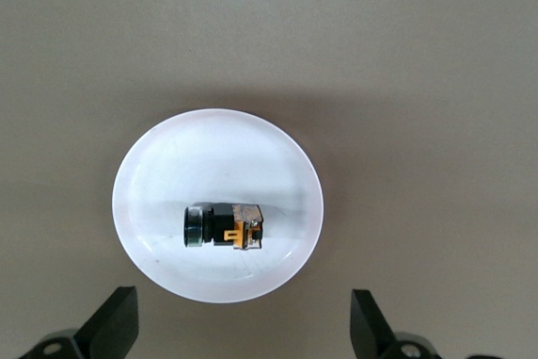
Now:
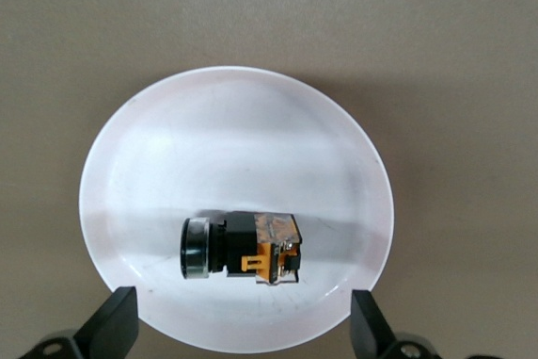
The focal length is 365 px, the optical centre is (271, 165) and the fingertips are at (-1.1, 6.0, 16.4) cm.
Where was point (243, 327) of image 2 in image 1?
[223, 284]
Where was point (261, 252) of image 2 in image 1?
[237, 228]
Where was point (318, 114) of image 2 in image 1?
[275, 139]
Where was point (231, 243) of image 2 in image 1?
[217, 222]
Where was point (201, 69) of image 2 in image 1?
[199, 110]
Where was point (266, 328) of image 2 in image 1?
[240, 283]
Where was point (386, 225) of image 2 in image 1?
[319, 214]
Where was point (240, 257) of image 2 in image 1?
[223, 231]
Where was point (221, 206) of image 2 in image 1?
[209, 199]
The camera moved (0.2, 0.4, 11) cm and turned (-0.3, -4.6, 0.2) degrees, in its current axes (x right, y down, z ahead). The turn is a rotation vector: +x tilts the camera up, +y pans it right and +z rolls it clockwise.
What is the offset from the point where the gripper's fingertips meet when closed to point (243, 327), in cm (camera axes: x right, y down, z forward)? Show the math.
Match in image 1: (223, 284)
Lens distortion: small
With the camera's turn undone = (223, 284) rotated by (0.3, 4.6, -0.2) degrees = (253, 281)
Disparity in y = 281 − 327 = -46 px
Pixels from centre = 281 − 165 = 116 px
Depth = (focal length × move down − pixels from centre × move ahead) ÷ disparity = (365 × 0.4 − 116 × 11) ÷ (-46) = (146 − 1276) ÷ (-46) = -1130 ÷ (-46) = 24.6 cm
Right of the camera = (x − centre x) × depth ÷ focal length = (243 − 271) × 24.6 ÷ 365 = -1.9 cm
Down from the camera = (y − centre y) × depth ÷ focal length = (327 − 165) × 24.6 ÷ 365 = 10.9 cm
From the fingertips = (right, down, depth) − fingertips = (-1.9, 10.9, 24.6) − (-1.1, 6.0, 16.4) = (-0.8, 4.9, 8.2) cm
Would closing now pinch that exact spot? no
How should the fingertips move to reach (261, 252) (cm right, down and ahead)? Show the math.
Match in image 1: (237, 228)
Lens distortion: small
With the camera's turn undone = (237, 228) rotated by (0.3, 4.6, -0.2) degrees = (267, 226)
Disparity in y = 226 − 252 = -26 px
Pixels from centre = 226 − 165 = 61 px
Depth = (focal length × move down − pixels from centre × move ahead) ÷ disparity = (365 × 0.4 − 61 × 11) ÷ (-26) = (146 − 671) ÷ (-26) = -525 ÷ (-26) = 20.2 cm
Right of the camera = (x − centre x) × depth ÷ focal length = (261 − 271) × 20.2 ÷ 365 = -0.6 cm
Down from the camera = (y − centre y) × depth ÷ focal length = (252 − 165) × 20.2 ÷ 365 = 4.8 cm
From the fingertips = (right, down, depth) − fingertips = (-0.6, 4.8, 20.2) − (-1.1, 6.0, 16.4) = (0.5, -1.2, 3.8) cm
Would closing now pinch that exact spot? no
